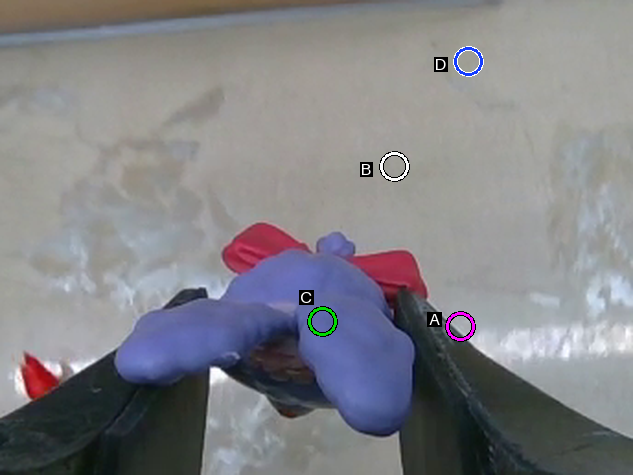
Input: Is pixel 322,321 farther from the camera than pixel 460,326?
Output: Nope.
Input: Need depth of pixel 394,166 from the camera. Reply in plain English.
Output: Measured from the camera, pixel 394,166 is 30.9 cm away.
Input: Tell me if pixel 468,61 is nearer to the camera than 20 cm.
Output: Nope.
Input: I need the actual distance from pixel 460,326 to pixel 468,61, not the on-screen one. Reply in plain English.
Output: Measured in 3D, the distance from pixel 460,326 to pixel 468,61 is 11.8 cm.
